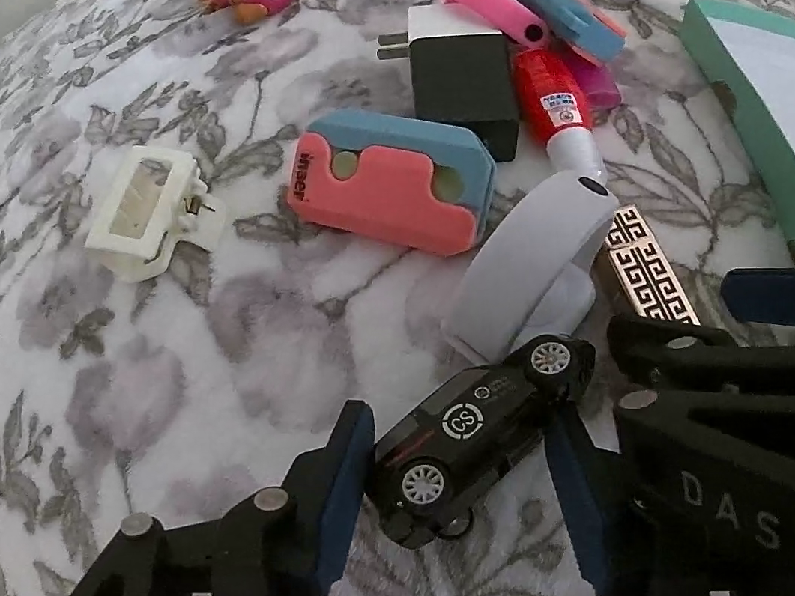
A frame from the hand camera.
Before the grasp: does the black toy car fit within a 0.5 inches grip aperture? No.
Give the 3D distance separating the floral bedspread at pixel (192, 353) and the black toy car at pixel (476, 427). 4 inches.
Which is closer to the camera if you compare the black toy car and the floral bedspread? The black toy car.
